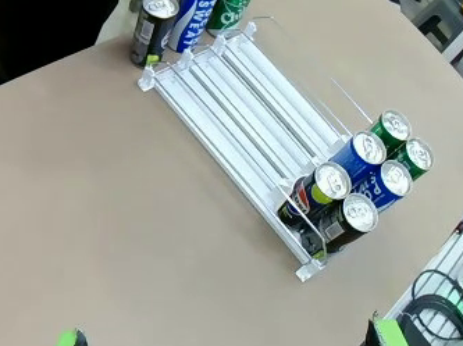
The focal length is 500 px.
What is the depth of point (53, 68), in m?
0.705
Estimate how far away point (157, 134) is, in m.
0.711
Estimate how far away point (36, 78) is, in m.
0.692
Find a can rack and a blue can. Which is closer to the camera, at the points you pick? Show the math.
Can rack: pixel (255, 118), depth ≈ 77.1 cm
Blue can: pixel (362, 154), depth ≈ 62.2 cm
Comparison: 62.2 < 77.1
Closer: blue can
